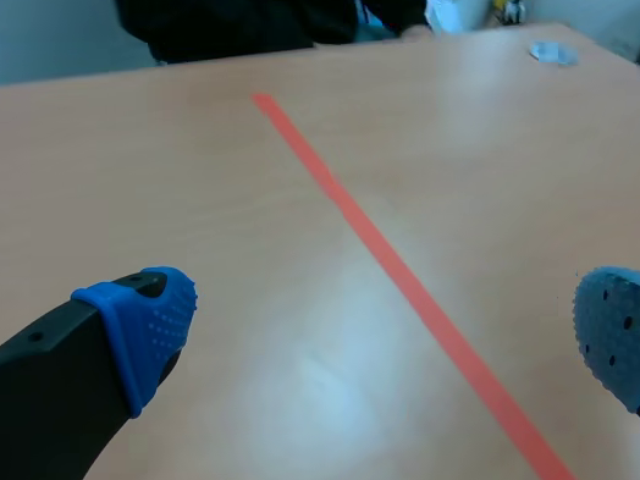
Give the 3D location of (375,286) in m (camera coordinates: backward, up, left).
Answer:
(-0.354, -0.035, -0.041)

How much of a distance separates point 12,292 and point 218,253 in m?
0.14

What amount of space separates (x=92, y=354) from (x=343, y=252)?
0.979ft

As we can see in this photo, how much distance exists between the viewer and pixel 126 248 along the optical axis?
36.4 centimetres

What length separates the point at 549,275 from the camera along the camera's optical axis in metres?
0.37

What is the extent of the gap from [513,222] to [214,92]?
12.99 inches

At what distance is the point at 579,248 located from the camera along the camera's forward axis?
39.7 cm

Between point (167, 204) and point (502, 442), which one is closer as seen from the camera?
point (502, 442)

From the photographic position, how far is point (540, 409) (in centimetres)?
29.3

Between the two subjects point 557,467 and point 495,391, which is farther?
point 495,391

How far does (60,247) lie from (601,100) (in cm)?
60.3

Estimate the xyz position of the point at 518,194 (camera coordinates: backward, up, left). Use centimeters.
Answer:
(-43.9, 4.2, -18.5)

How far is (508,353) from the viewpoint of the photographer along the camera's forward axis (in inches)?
12.64

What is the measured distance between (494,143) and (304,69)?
23.1cm

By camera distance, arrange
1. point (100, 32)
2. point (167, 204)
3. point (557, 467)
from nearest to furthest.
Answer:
point (557, 467) < point (167, 204) < point (100, 32)

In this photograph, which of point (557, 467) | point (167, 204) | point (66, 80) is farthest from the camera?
point (66, 80)

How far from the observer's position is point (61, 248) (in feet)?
1.18

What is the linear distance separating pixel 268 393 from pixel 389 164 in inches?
10.00

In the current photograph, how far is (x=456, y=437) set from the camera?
0.911 feet

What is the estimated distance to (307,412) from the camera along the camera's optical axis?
0.933ft

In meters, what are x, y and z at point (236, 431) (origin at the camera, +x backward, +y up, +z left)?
(-0.273, -0.111, 0.048)

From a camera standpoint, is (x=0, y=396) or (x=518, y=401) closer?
(x=0, y=396)

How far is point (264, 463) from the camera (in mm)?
262
